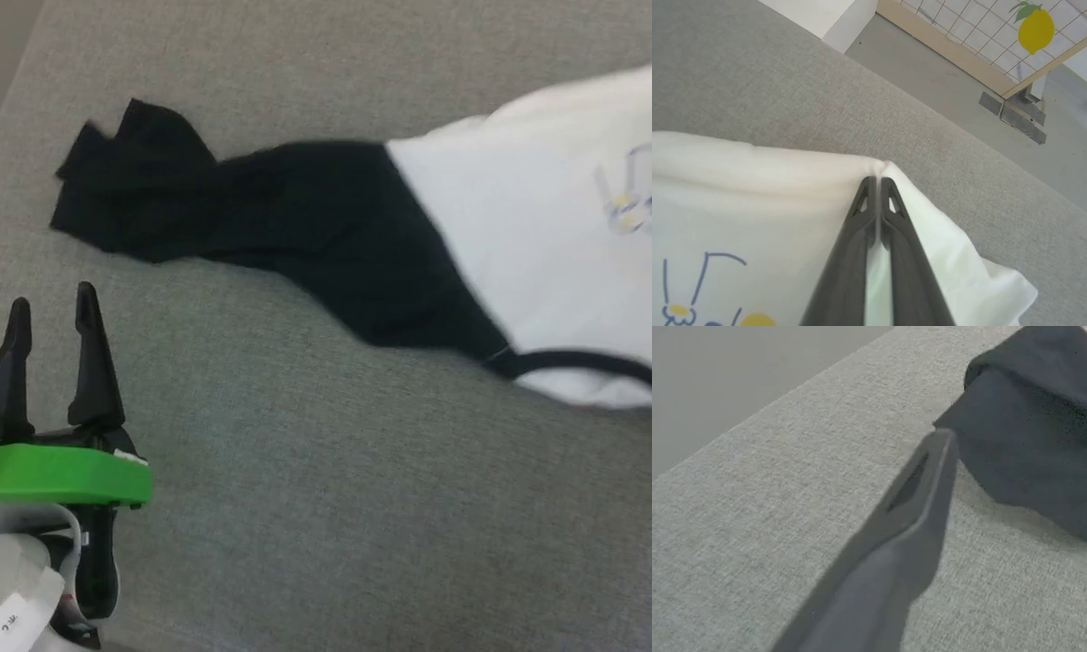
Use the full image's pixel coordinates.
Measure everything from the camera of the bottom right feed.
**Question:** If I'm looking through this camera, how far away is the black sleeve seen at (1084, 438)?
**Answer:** roughly 0.218 m

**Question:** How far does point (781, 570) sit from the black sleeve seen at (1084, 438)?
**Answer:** roughly 0.140 m

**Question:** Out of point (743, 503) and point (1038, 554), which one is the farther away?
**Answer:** point (743, 503)

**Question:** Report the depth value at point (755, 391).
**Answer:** roughly 0.876 m

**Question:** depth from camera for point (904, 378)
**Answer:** roughly 0.304 m

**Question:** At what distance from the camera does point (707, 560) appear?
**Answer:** roughly 0.233 m

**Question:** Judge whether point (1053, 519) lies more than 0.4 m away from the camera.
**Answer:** nope

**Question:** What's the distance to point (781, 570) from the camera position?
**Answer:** roughly 0.225 m

